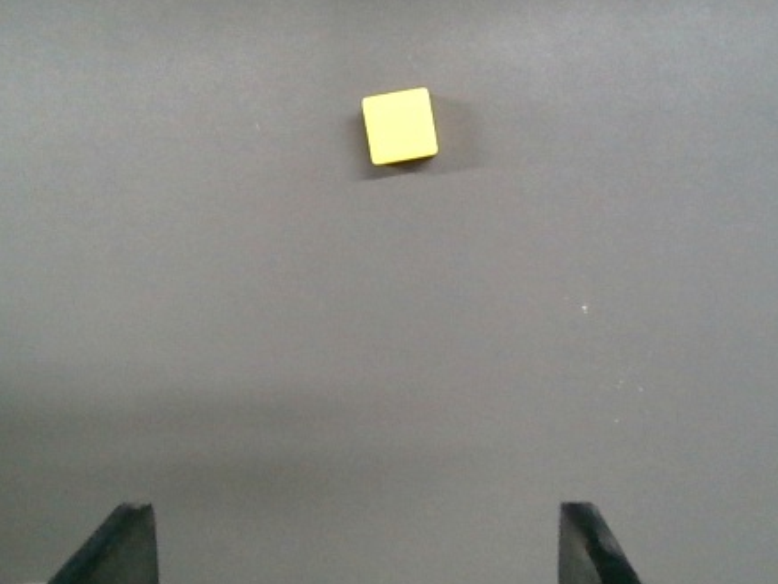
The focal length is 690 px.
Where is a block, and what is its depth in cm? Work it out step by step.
Pixel: (397, 116)
Endpoints: (366, 132), (433, 121)
Span in the image = √((433 - 366)² + (132 - 121)²) = 68 px
True span ≈ 5.0 cm
Distance from the camera = focal length × true span / span in the image = 690 × 5.0 / 68 = 50.7 cm
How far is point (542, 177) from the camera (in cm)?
55.4
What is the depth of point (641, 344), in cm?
57.0
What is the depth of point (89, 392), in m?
0.615
